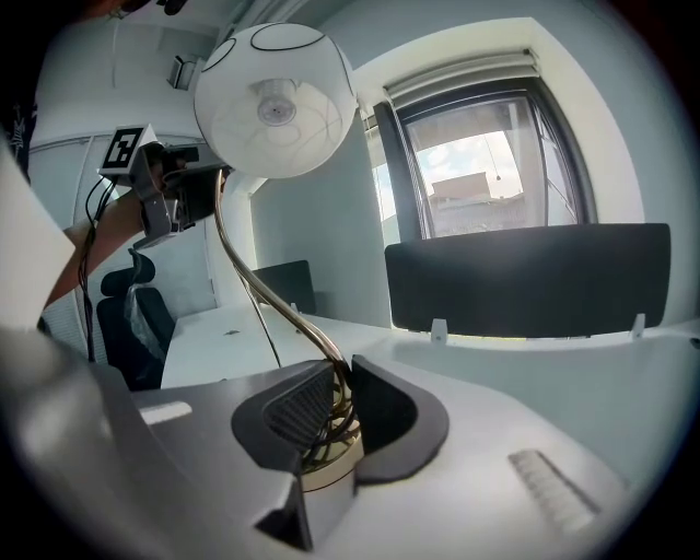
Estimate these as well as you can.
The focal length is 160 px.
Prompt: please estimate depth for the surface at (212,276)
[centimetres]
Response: Estimated at 113.3 centimetres.

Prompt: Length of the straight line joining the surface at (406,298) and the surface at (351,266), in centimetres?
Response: Close to 37.5 centimetres.

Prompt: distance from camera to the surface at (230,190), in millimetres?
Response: The depth is 1208 millimetres.

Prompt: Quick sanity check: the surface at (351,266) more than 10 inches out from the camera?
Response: yes

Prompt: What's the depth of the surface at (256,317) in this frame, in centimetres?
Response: 78.2 centimetres from the camera.

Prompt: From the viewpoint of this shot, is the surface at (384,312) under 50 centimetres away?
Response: no

